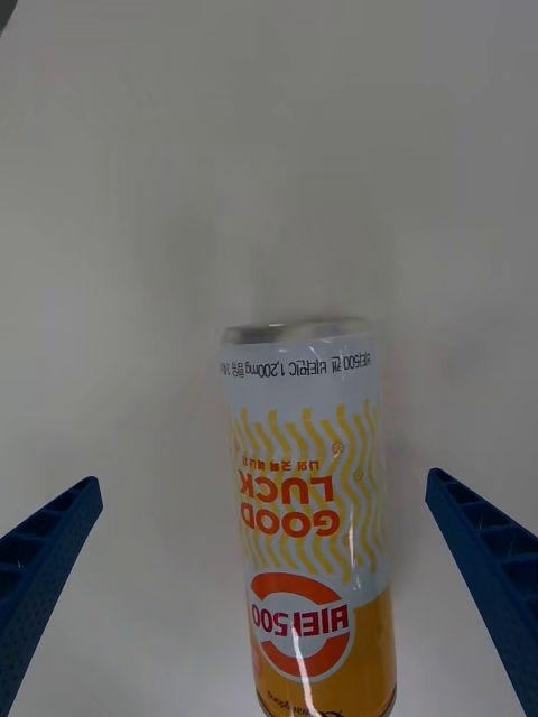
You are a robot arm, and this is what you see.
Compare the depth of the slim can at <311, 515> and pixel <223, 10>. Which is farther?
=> Pixel <223, 10> is further.
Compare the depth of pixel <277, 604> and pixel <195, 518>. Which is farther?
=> Pixel <195, 518> is further.
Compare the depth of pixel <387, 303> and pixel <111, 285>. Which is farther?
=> Pixel <111, 285> is further.
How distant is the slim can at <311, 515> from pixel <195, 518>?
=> Just about 3.1in.
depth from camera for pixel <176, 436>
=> Approximately 7.4in.
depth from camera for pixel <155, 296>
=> It's about 7.3in away.
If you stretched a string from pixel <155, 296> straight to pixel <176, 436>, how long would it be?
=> Roughly 2.4in in a straight line.
